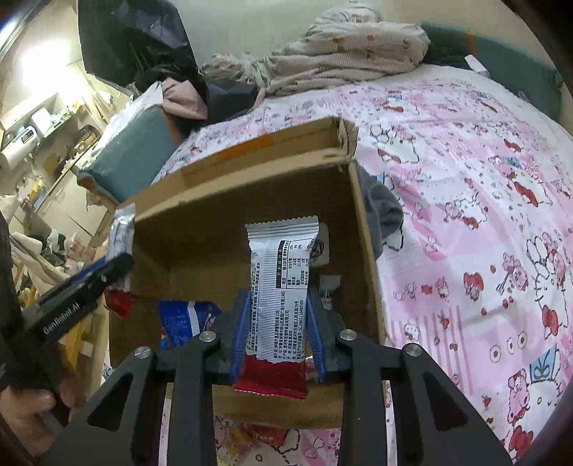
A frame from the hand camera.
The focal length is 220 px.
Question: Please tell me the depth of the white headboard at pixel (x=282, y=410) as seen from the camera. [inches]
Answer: Not in view

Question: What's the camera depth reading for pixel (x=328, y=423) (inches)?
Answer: 4.1

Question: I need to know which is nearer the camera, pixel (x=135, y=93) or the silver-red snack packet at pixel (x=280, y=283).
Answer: silver-red snack packet at pixel (x=280, y=283)

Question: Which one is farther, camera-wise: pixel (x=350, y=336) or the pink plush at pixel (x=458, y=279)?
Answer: Not in frame

